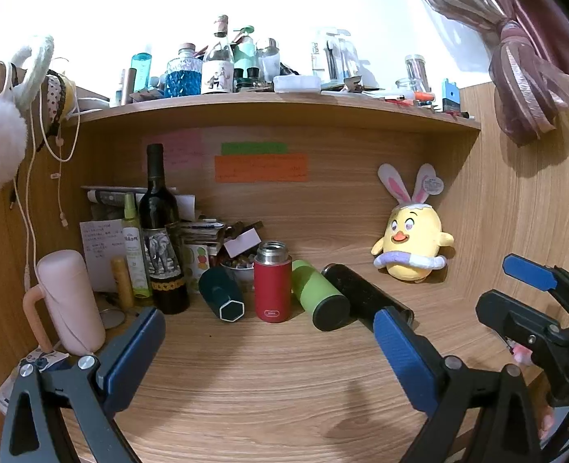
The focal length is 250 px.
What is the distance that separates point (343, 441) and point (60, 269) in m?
0.39

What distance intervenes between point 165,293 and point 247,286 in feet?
0.57

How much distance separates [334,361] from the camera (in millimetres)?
308

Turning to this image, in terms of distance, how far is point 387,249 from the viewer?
54.0 cm

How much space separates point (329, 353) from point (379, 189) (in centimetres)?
42.5

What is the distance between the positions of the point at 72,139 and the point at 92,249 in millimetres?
215

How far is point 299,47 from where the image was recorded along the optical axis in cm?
49.3

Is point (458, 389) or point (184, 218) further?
point (184, 218)

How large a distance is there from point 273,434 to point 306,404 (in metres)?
0.06

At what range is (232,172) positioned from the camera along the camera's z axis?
54.2cm

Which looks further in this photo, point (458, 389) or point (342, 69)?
point (342, 69)

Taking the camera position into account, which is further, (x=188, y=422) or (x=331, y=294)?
(x=331, y=294)

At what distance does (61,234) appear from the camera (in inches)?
11.82

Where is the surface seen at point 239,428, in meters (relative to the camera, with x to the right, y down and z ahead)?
(-0.043, 0.205, 0.200)

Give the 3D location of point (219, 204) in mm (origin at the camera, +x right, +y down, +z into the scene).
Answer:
(-149, -62, 557)

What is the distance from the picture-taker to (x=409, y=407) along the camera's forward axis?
21.3cm

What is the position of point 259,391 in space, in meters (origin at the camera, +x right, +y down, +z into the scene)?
(-0.027, 0.191, 0.256)

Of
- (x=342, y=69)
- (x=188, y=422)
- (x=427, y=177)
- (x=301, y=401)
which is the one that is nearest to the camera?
(x=188, y=422)

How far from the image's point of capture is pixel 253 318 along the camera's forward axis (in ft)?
1.35

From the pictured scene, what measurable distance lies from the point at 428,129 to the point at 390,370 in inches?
18.75

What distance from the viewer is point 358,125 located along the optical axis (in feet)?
1.65

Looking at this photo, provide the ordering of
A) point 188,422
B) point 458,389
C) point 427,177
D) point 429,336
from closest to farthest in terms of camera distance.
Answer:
point 458,389, point 188,422, point 429,336, point 427,177

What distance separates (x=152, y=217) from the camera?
1.167ft
